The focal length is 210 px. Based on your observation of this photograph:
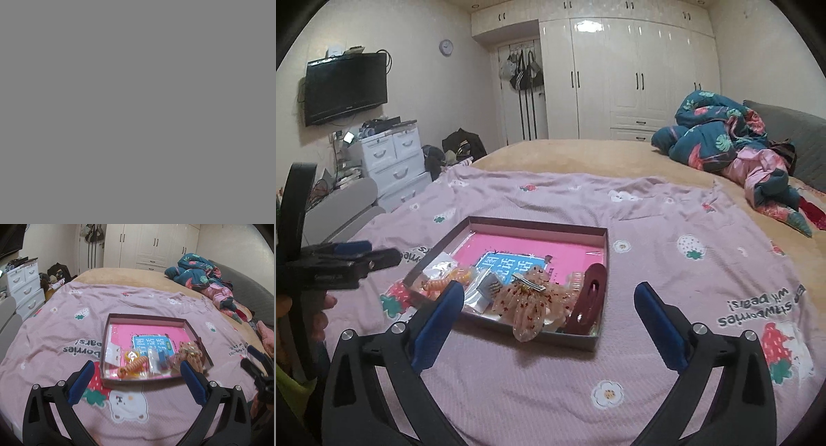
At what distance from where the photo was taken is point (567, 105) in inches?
91.59

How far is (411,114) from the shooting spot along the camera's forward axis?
4.924 feet

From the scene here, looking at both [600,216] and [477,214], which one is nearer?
[600,216]

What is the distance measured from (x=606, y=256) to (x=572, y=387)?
0.698 ft

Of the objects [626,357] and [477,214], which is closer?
[626,357]

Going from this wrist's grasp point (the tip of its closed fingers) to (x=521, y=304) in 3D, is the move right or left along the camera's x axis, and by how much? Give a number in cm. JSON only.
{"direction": "left", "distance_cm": 3.1}

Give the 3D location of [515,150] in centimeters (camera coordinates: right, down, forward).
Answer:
(-22.2, -50.3, 133.2)

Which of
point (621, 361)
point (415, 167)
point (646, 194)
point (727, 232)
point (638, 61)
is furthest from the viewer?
point (638, 61)

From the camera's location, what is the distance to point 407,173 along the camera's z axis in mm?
1284

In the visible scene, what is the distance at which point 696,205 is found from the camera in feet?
1.569

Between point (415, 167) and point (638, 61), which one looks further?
point (638, 61)

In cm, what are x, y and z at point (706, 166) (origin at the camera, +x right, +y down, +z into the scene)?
(81.5, -30.7, 84.4)

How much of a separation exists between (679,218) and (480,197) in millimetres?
543

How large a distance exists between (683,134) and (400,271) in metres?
1.423

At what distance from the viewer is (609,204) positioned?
519 mm

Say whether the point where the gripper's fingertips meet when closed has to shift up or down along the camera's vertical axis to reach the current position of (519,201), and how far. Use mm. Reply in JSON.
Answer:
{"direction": "up", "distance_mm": 98}

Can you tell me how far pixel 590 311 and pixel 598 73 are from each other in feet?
8.843

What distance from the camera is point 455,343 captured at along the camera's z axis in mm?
223

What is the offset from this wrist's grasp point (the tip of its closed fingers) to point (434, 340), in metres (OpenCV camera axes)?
(-0.051, 0.014, -0.057)

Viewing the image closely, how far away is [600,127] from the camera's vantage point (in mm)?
2382

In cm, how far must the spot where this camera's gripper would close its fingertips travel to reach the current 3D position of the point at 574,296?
13.9

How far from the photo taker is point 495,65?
8.621 feet

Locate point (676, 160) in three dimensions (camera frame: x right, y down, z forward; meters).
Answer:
(0.737, -0.379, 1.018)

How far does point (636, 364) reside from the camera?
18.7 centimetres

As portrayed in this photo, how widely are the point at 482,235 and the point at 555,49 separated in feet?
8.799

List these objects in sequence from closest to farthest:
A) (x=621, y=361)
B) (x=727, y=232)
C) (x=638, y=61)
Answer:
(x=621, y=361) < (x=727, y=232) < (x=638, y=61)

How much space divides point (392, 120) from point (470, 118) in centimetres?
148.3
